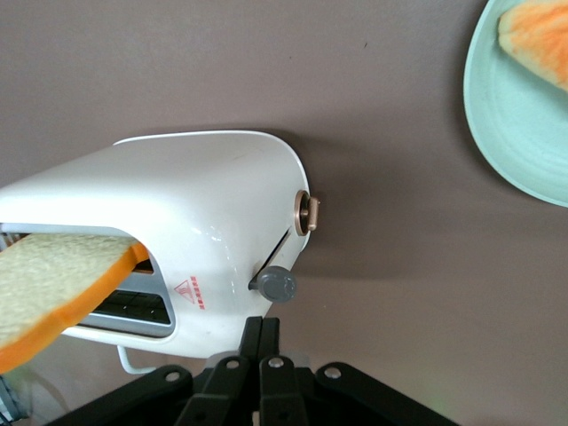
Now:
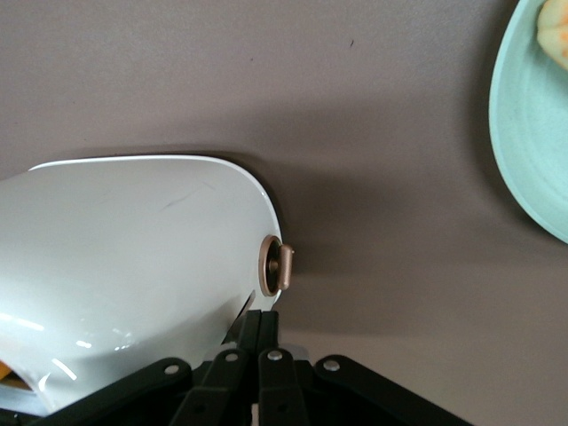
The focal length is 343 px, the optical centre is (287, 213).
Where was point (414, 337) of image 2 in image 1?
[414, 279]
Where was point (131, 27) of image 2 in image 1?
[199, 33]
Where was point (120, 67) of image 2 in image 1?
[188, 64]
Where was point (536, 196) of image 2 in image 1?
[502, 157]
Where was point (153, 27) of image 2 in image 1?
[216, 34]
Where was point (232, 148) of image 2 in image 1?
[272, 126]
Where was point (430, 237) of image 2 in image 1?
[426, 194]
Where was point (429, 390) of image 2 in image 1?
[427, 326]
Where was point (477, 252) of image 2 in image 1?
[463, 205]
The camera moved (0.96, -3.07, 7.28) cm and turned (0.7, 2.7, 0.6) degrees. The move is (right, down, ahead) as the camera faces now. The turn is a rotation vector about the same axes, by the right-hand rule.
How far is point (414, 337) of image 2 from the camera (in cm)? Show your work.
In image 1: (414, 279)
Lens distortion: small
Without the rotation = (414, 279) rotated by (-0.7, -2.7, -0.6) degrees = (397, 281)
Parallax in y = 281 - 337 = -56 px
Pixels from centre = 281 - 213 = 68 px
Depth = (focal length · move down - pixels from centre · move ahead) / parallax = (343 · (-3.07) - 68 · 7.28) / (-56) = (-1053.01 - 495.04) / (-56) = -1548.05 / (-56) = 27.6 cm
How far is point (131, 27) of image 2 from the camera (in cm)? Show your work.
In image 1: (199, 33)
Lens distortion: small
Without the rotation = (199, 33) rotated by (-0.7, -2.7, -0.6) degrees = (180, 37)
Parallax in x = 180 - 131 = 49 px
Pixels from centre = 180 - 287 = -107 px
Depth = (focal length · move right - pixels from centre · move ahead) / parallax = (343 · 0.96 - (-107) · 7.28) / 49 = (329.28 - (-778.96)) / 49 = 1108.24 / 49 = 22.6 cm
